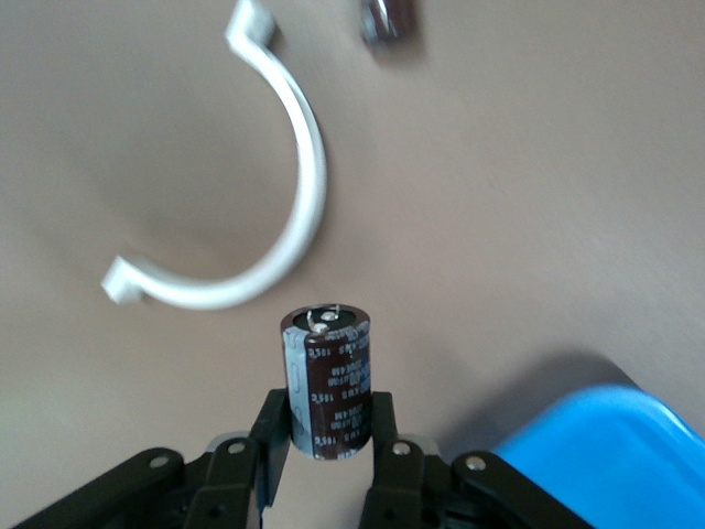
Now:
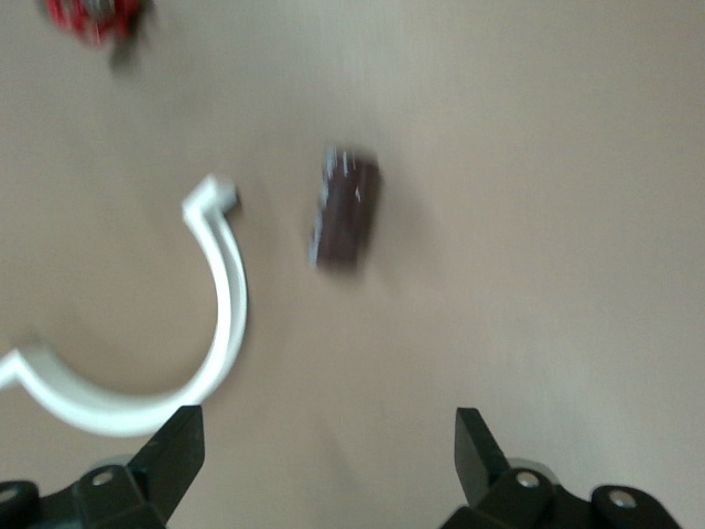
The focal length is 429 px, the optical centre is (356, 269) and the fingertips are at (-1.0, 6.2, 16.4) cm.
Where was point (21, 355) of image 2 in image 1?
[126, 260]
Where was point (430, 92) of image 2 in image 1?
out of view
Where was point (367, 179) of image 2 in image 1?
out of view
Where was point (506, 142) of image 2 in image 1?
out of view
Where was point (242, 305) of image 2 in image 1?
[316, 133]
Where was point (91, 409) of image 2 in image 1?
[206, 290]
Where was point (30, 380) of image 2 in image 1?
[143, 282]
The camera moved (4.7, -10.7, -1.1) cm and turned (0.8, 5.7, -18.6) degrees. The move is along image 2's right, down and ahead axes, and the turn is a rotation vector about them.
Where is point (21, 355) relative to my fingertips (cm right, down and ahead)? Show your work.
Match in image 1: (126, 260)
Lens distortion: small
Corrected for the turn = (126, 260) rotated by (-0.8, -5.7, 18.6) degrees = (84, 181)
Shift in y = 181 - 355 = -174 px
Pixels from centre = 181 - 269 = -88 px
Depth = (focal length · move down - pixels from centre · move ahead) / shift = (429 · (-10.7) - (-88) · (-1.1)) / (-174) = (-4590.3 - 96.8) / (-174) = -4687.1 / (-174) = 26.9 cm
Right of the camera ≈ -21.2 cm
Down from the camera ≈ 5.5 cm
From the fingertips = (right, down, depth) - fingertips = (-21.2, 5.5, 26.9) - (-1.0, 6.2, 16.4) = (-20.2, -0.7, 10.5) cm
Between the fingers? no
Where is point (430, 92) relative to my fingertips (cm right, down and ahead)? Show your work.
Match in image 1: out of view, so can't triangulate
Estimated depth ≈ 23.4 cm
Right of the camera = (x - centre x) · depth / focal length = (430 - 356) · 23.4 / 429 = 4.0 cm
Down from the camera = (y - centre y) · depth / focal length = (92 - 269) · 23.4 / 429 = -9.7 cm
From the fingertips = (right, down, depth) - fingertips = (4.0, -9.7, 23.4) - (-1.0, 6.2, 16.4) = (5.0, -15.9, 7.0) cm
Between the fingers? no
